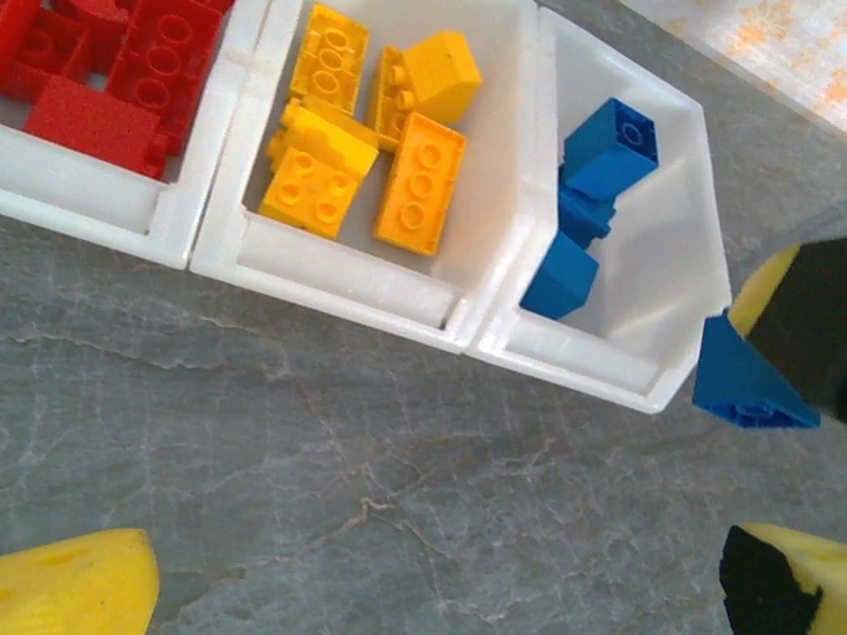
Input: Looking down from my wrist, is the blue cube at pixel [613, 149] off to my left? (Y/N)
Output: N
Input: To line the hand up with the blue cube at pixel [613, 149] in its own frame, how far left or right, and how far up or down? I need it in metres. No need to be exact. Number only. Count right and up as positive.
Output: [0.09, 0.03]
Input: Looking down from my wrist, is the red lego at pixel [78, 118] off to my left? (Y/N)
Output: Y
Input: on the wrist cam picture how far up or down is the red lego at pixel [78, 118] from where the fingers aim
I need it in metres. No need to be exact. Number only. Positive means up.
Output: 0.05
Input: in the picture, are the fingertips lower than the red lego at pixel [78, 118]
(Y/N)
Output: Y
